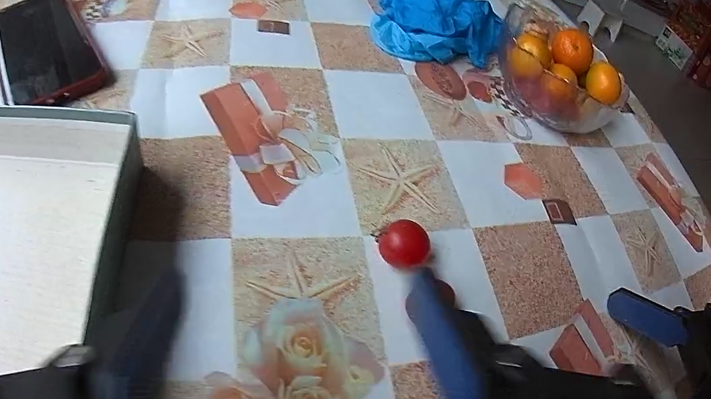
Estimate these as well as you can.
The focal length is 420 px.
What depth would a depth sensor at the camera report for the blue plastic bag seen at column 427, row 20 in cm? A rough figure will do.
31 cm.
What's the 3D distance the blue plastic bag seen at column 427, row 20 to the small red fruit seen at column 401, row 241 in cm? A rough figure will do.
20 cm.
Estimate the camera's range to the phone. [cm] A rough figure will do.
25 cm.
From the camera's point of view, is the bowl seen at column 543, row 96 or the small red fruit seen at column 401, row 241 farther away?
The bowl.
